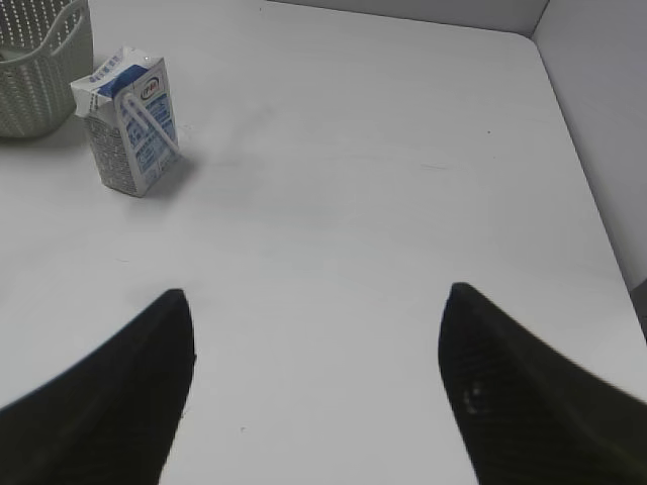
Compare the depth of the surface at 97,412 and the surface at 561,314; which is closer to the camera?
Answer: surface at 97,412
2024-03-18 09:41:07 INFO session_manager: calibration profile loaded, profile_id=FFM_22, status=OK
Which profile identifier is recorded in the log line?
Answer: The recorded profile identifier is FFM_22.
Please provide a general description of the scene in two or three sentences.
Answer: The photograph shows a mostly empty white surface viewed from above, with two dark gripper fingers extending in from the lower edge. In the upper left, a small blue and white carton with a straw attached to its side stands beside a perforated basket that is only partly in view.
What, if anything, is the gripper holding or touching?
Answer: The gripper is not holding anything between its fingers.
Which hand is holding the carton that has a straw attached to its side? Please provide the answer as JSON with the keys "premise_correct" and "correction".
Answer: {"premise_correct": false, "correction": "No hand is holding the carton; it is standing on the white surface."}
